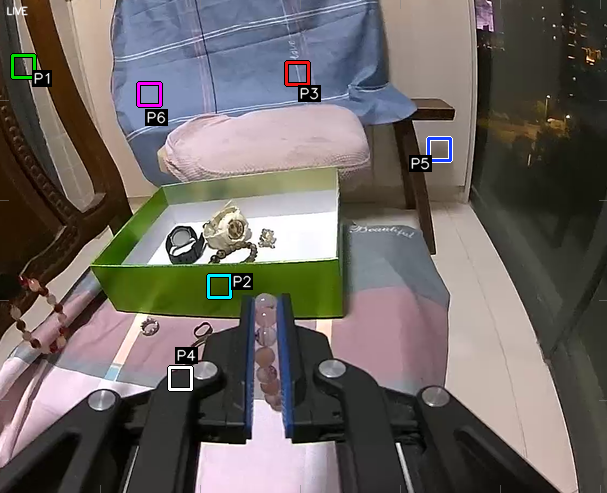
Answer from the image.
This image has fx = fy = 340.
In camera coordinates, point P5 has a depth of 45.1 inches.
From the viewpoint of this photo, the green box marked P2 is 12.2 inches away.
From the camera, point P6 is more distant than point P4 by 34.6 inches.
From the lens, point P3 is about 38.6 inches away.
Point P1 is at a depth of 32.0 inches.
